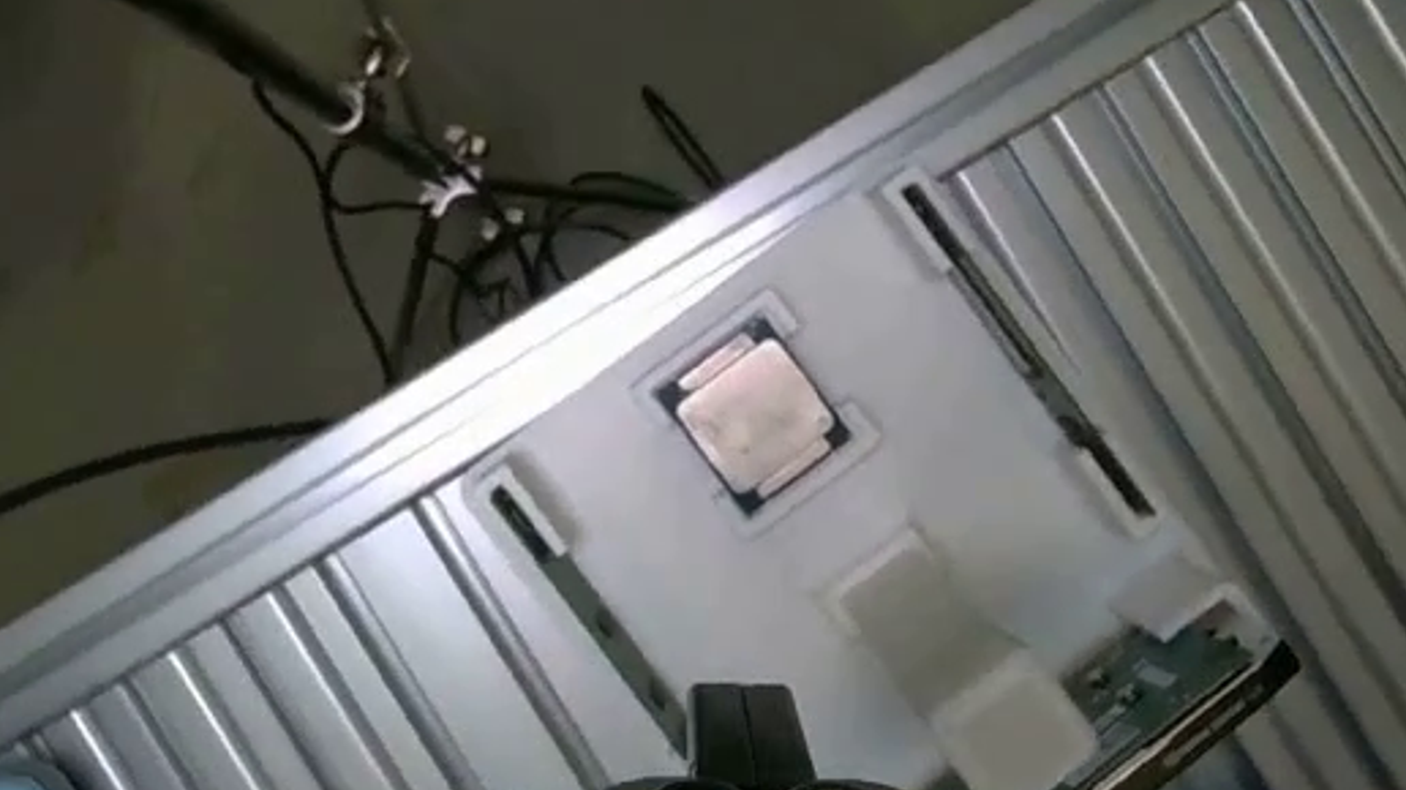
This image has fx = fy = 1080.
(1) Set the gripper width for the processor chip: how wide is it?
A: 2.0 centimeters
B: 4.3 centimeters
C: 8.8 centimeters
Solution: B
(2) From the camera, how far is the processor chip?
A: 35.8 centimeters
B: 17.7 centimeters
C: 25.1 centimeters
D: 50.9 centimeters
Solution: A
